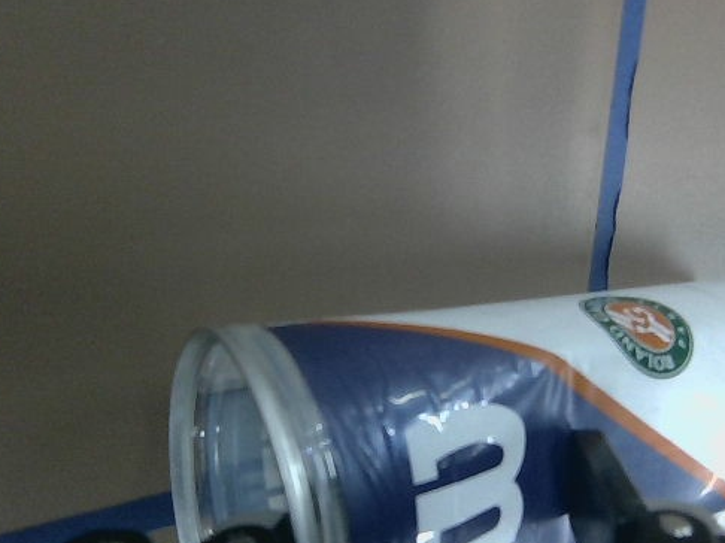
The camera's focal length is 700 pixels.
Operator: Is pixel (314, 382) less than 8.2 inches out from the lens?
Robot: yes
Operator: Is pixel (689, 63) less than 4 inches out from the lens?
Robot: no
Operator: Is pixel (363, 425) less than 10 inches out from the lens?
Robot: yes
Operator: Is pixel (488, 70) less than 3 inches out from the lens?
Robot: no
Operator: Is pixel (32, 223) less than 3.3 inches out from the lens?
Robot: no
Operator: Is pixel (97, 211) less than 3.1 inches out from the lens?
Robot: no
